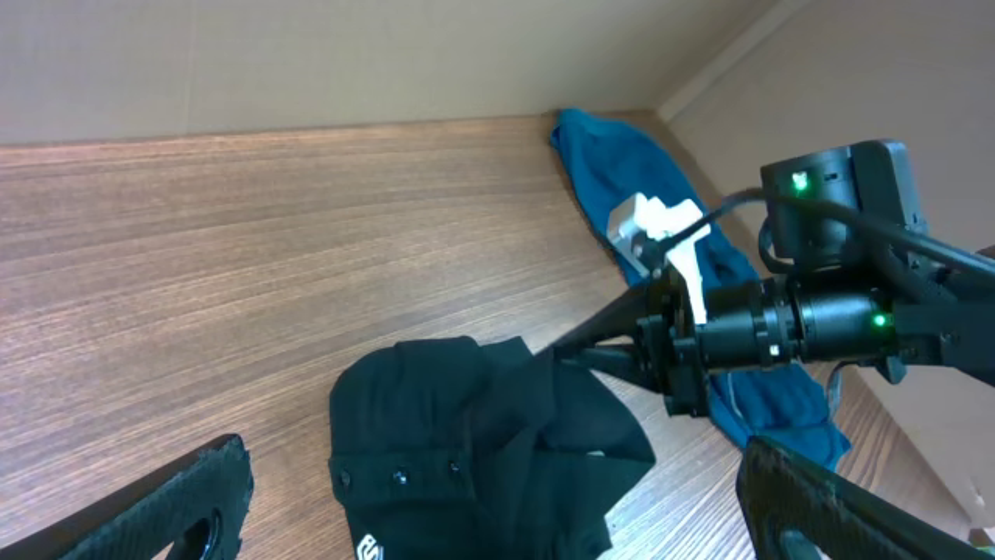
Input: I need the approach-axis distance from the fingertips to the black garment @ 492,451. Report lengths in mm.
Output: Approx. 189 mm.
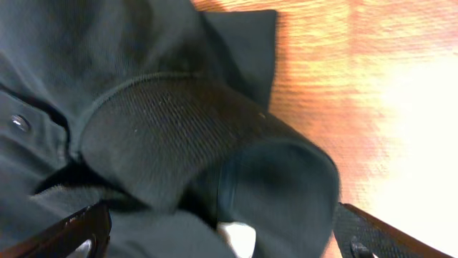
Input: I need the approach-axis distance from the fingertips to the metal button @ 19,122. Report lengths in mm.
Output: Approx. 47 mm.
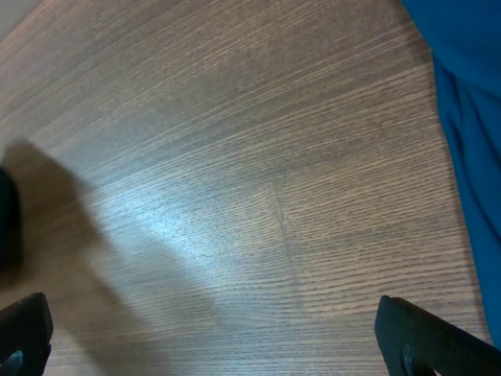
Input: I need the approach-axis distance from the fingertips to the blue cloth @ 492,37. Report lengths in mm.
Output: Approx. 119 mm.
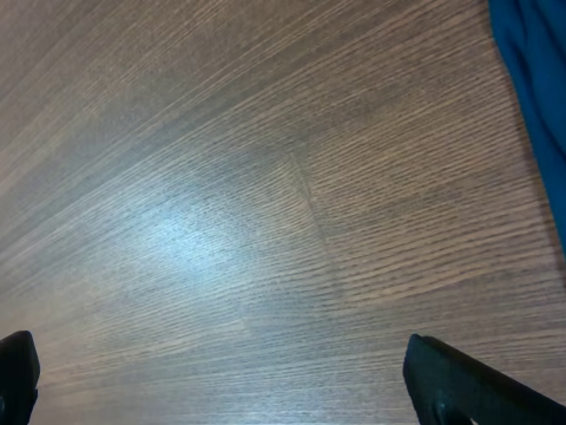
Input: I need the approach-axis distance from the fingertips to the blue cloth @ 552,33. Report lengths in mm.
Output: Approx. 103 mm.
